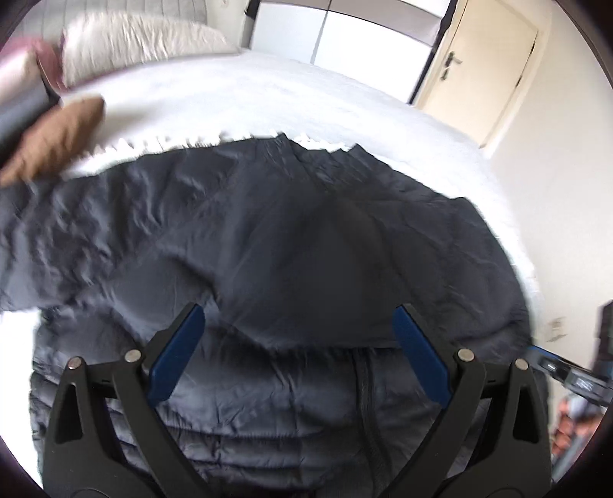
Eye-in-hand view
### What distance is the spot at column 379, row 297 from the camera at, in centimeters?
20.5 centimeters

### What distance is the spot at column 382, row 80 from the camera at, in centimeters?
141.9 centimeters

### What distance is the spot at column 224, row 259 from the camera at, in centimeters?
19.6 centimeters

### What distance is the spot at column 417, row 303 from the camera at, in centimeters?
21.3 centimeters

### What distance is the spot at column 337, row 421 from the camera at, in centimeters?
13.5 centimeters

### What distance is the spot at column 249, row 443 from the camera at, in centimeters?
11.4 centimeters

